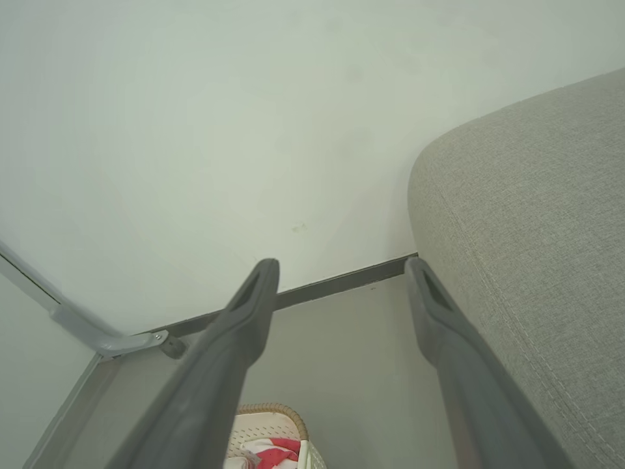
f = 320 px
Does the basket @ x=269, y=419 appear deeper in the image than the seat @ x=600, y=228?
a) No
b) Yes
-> b
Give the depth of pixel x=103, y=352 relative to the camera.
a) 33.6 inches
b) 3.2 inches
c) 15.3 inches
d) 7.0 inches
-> a
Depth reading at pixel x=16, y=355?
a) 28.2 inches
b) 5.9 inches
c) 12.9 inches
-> a
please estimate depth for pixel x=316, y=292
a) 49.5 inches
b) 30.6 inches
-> b
